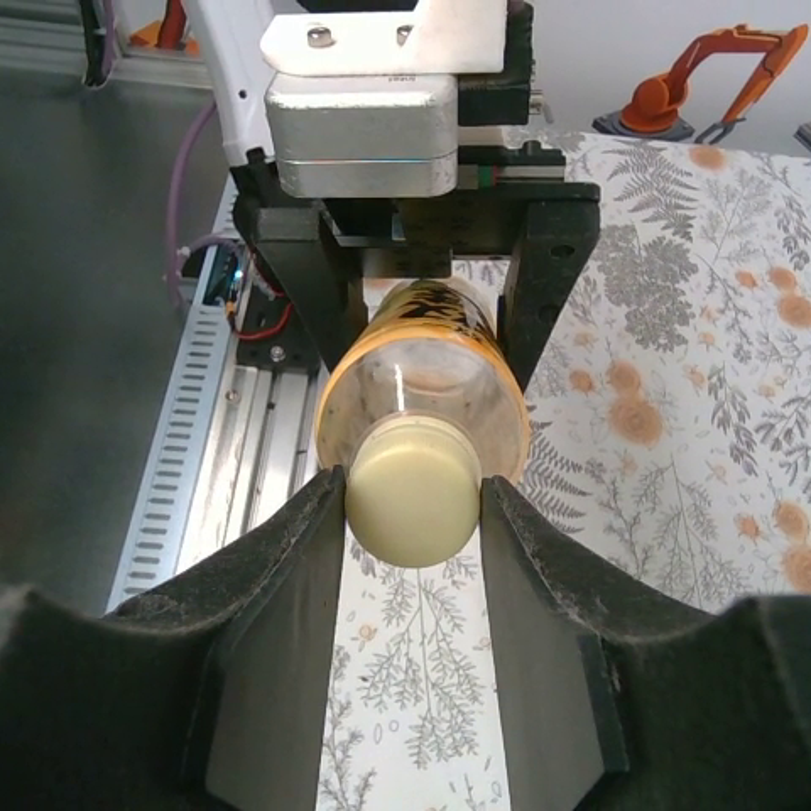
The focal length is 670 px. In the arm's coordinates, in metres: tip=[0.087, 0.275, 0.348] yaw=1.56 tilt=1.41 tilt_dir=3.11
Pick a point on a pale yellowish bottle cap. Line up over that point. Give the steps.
Pale yellowish bottle cap: pixel (413, 492)
Where the gripper would land: (411, 488)
Error right in the image: about 0.000 m
Error up in the image: about -0.004 m
Image right, in the arm's axes = (cos(yaw), sin(yaw)) = (cos(1.56), sin(1.56)) = (0.011, 1.000)
Image up, in the arm's axes = (-sin(yaw), cos(yaw)) = (-1.000, 0.011)
Move = error right * image right + error up * image up = 0.000 * (0.011, 1.000) + (-0.004) * (-1.000, 0.011) = (0.004, 0.000) m
New position = tip + move = (0.087, 0.275) + (0.004, 0.000) = (0.091, 0.275) m
Length of the move = sqrt(0.004^2 + 0.000^2) = 0.004 m
Lined up already (within 0.02 m)? 0.004 < 0.02, so yes
